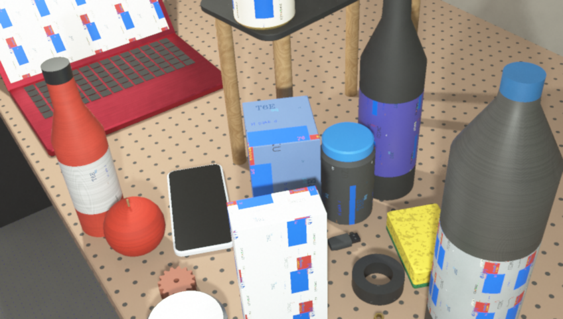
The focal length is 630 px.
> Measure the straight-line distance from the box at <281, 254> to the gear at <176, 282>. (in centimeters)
18.2 cm
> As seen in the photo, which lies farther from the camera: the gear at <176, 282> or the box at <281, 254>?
the gear
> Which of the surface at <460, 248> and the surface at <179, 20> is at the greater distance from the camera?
the surface at <179, 20>
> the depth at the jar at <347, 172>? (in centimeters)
72.0 cm
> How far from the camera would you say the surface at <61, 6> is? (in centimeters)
108.0 cm
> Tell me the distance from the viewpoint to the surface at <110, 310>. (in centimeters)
182.2 cm
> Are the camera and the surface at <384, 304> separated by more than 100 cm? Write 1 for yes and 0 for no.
0
